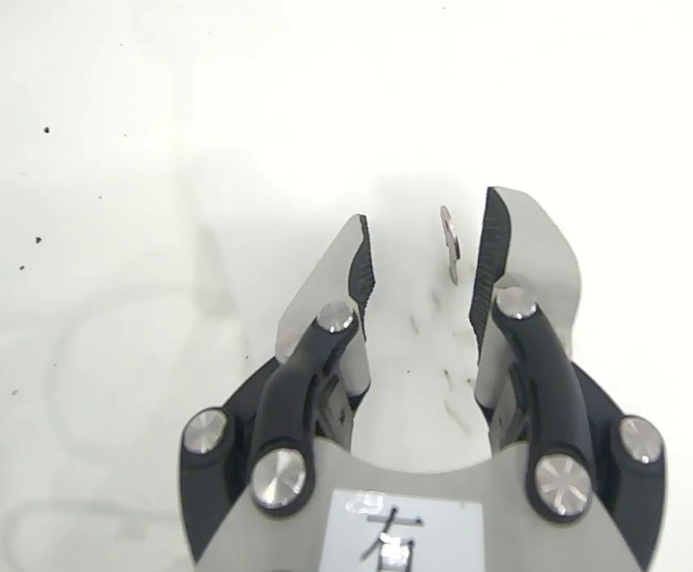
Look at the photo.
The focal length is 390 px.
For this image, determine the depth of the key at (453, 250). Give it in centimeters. 14.3 centimeters
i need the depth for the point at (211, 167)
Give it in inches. 5.7 inches
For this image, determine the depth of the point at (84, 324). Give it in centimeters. 15.8 centimeters
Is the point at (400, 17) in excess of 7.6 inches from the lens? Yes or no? No
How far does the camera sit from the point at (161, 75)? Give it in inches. 5.6 inches
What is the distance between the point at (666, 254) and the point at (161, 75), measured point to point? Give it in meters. 0.213 meters
